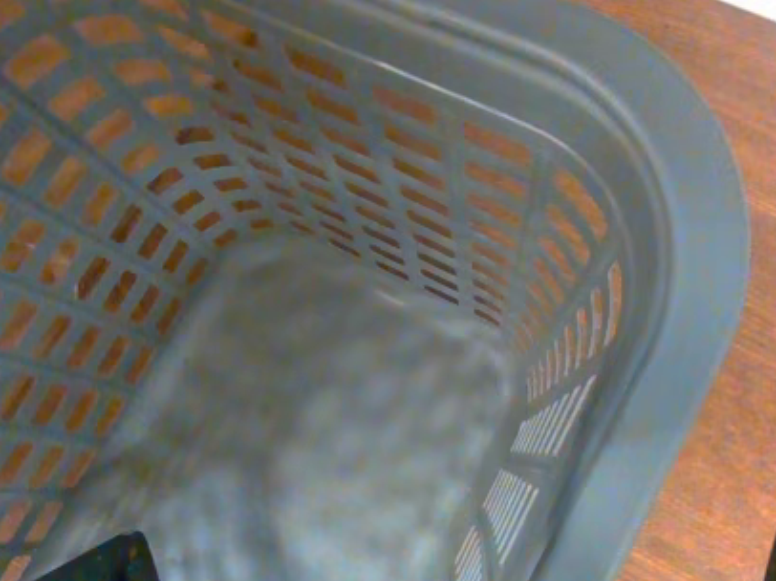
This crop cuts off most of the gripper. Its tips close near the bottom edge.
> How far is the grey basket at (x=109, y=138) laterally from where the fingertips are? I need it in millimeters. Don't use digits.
one hundred seventy-five millimetres to the left
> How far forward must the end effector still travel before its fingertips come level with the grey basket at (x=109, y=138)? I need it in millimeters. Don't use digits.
two hundred forty-four millimetres
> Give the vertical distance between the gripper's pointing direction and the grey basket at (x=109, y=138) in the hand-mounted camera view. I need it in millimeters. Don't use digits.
thirty millimetres up
